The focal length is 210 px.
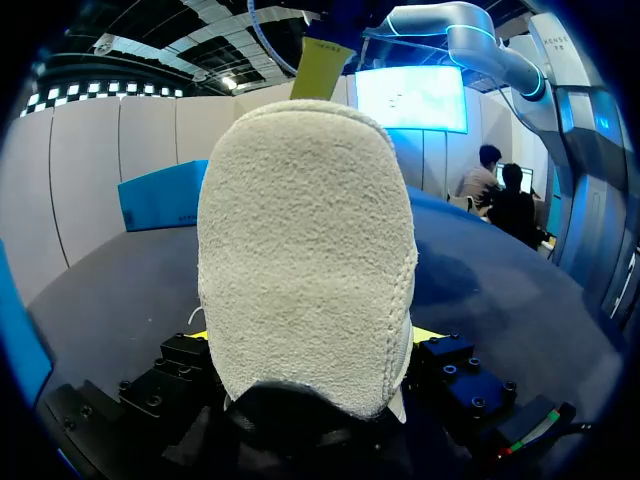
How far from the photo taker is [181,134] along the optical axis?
74.05 inches

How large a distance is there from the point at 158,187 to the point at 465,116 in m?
2.047

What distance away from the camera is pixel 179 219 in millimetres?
405

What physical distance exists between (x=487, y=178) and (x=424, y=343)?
2131mm

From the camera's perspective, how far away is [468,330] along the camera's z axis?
0.405ft

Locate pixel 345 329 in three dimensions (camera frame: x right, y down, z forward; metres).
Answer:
(0.006, 0.020, 0.046)

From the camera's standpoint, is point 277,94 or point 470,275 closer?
point 470,275

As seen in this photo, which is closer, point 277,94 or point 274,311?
point 274,311

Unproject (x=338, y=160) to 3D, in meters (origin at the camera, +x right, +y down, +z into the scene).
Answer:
(0.004, -0.018, 0.043)

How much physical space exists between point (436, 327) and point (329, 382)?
12.6 centimetres

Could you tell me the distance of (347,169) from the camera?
0.043 metres

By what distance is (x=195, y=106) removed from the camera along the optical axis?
73.55 inches

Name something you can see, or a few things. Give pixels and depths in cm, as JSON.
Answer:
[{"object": "shoe", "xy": [305, 260], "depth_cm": 4.6}]

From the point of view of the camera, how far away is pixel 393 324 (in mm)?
47

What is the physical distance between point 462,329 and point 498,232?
328 mm

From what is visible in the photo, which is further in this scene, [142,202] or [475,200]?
[475,200]

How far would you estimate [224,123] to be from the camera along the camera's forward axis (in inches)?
88.51

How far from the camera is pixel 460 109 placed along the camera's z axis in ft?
3.972
